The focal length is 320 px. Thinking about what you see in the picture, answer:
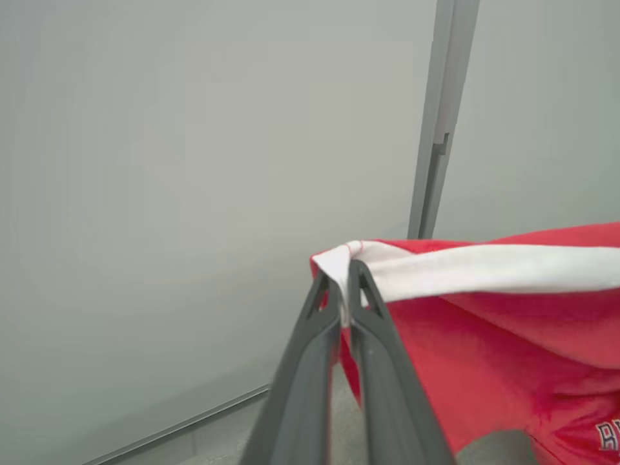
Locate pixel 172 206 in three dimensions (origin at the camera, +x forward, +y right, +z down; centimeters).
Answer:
(36.3, -14.7, -2.8)

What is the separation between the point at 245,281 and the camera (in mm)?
451

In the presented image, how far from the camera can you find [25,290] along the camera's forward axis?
13.54 inches

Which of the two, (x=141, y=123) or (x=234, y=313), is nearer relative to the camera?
(x=141, y=123)

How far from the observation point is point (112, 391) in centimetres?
44.9

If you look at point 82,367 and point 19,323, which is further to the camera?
point 82,367

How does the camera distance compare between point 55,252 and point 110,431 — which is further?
point 110,431

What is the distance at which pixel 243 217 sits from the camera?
0.404 metres

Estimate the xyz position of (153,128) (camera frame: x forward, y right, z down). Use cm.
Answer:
(32.0, -14.7, -9.8)

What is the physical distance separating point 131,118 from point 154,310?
9.10 inches

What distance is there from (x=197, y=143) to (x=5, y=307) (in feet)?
0.847

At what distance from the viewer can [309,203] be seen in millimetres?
428

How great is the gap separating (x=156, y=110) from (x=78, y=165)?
0.283 feet

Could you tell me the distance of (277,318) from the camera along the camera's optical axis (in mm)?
513

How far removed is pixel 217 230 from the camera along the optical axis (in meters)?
0.398

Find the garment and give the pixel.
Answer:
(551, 323)

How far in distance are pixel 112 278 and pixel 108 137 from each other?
0.155 metres

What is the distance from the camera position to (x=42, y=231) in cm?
32.5
